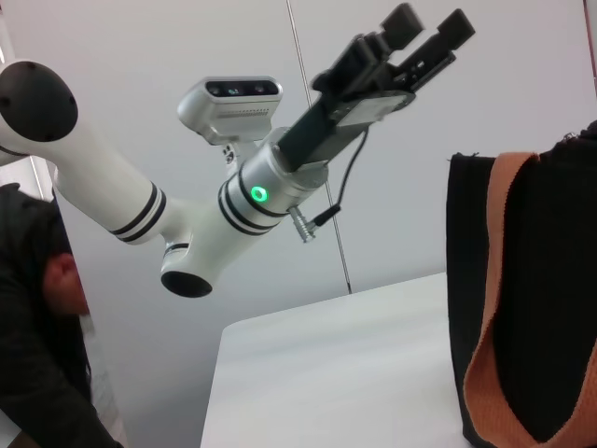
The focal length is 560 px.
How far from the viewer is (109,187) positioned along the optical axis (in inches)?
17.93

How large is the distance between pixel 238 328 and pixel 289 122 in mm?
293

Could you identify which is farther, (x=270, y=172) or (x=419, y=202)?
(x=419, y=202)

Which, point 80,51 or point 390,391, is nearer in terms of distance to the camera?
point 390,391

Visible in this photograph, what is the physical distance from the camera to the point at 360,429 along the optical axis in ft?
1.56

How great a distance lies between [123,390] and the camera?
0.83 metres

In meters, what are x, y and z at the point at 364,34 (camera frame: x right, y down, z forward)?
(0.080, -0.258, 0.764)

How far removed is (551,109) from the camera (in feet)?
2.64

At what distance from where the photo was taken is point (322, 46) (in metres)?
0.76

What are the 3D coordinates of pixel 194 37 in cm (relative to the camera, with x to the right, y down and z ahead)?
(-14.5, -24.7, 74.7)

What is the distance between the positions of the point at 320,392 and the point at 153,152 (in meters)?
0.41

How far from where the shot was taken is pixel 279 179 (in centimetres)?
41.2

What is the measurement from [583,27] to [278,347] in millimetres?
601

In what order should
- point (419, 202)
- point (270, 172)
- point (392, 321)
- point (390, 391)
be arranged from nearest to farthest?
point (270, 172) < point (390, 391) < point (392, 321) < point (419, 202)

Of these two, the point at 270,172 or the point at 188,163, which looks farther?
the point at 188,163

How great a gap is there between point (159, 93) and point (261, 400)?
428mm

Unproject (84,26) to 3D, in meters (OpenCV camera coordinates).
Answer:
(-0.283, -0.256, 0.733)

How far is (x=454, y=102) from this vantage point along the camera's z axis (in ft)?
2.59

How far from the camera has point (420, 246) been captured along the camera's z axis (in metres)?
0.83

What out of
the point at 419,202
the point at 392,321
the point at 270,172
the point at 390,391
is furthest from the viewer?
the point at 419,202

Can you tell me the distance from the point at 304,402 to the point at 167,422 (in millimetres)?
385

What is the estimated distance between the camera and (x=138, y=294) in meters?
0.81

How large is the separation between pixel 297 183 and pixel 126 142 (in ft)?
1.41
